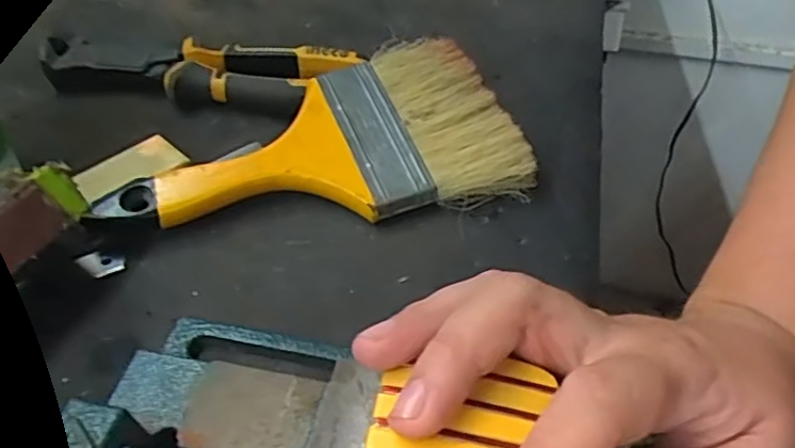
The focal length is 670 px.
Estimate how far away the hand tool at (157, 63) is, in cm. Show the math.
Opposite edges: (44, 42), (362, 61)
Real size across the line of sight: about 19.9 cm
Size in pixels = sqrt((362 - 44)^2 + (61 - 42)^2) = 319 px
Depth = focal length * real size / size in pixels = 670 * 19.9 / 319 = 41.8 cm
